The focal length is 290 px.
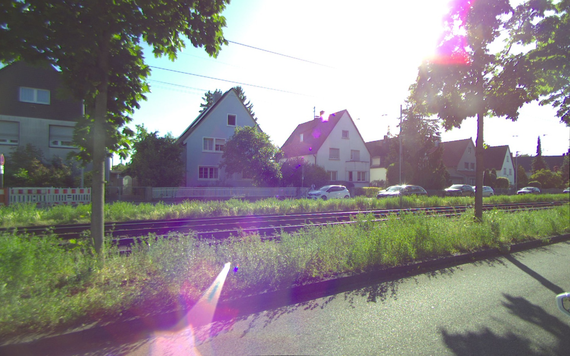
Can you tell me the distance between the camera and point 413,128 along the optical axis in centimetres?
3953

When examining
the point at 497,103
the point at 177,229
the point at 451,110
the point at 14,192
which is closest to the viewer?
the point at 497,103

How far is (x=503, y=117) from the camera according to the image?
7.91m

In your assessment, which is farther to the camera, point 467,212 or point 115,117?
point 467,212

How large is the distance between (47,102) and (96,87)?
26227 mm

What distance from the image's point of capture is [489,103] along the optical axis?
7.02 metres

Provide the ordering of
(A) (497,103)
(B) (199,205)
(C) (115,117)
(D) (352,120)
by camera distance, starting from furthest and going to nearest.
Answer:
(D) (352,120), (B) (199,205), (A) (497,103), (C) (115,117)

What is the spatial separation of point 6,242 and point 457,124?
12643 mm

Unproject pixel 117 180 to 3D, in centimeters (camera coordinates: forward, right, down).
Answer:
(3265, -1896, 5)

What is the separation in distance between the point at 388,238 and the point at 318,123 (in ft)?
121

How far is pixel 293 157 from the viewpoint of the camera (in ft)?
111

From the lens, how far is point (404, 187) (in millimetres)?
24094

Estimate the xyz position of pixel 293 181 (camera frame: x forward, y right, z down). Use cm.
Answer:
(3459, 71, 18)

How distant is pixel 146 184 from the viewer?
22.0 m

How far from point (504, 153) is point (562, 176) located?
2270cm

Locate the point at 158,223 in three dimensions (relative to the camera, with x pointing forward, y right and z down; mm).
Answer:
(10522, -4639, 1503)

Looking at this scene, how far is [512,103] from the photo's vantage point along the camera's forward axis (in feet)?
23.0

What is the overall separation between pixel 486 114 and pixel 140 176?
22.2 metres

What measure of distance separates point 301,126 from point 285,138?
3.29 m

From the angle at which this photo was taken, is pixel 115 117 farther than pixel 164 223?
No

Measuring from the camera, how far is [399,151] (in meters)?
36.5

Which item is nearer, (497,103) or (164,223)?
(497,103)

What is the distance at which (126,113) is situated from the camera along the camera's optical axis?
4.29 metres
